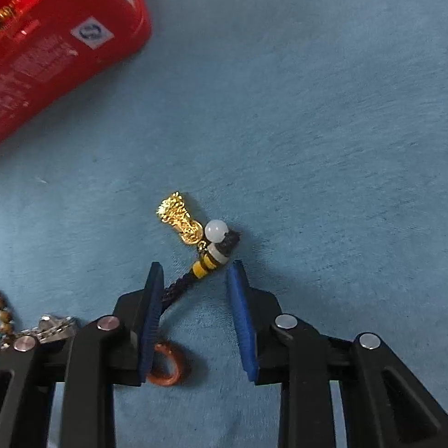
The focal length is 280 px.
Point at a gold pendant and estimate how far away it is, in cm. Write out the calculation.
Pixel: (173, 212)
Endpoints: (165, 199), (196, 244)
Size in pixels = sqrt((196 - 165)**2 + (244 - 199)**2) = 55 px
True size ~ 2.6 cm
Depth = focal length * true size / size in pixels = 280 * 2.6 / 55 = 13.2 cm
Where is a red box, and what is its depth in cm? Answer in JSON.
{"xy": [71, 30], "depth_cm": 11.3}
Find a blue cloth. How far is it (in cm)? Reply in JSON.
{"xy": [344, 82], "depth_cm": 10.8}
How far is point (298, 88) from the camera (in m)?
0.115
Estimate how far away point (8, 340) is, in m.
0.176
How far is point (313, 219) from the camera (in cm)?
11.2
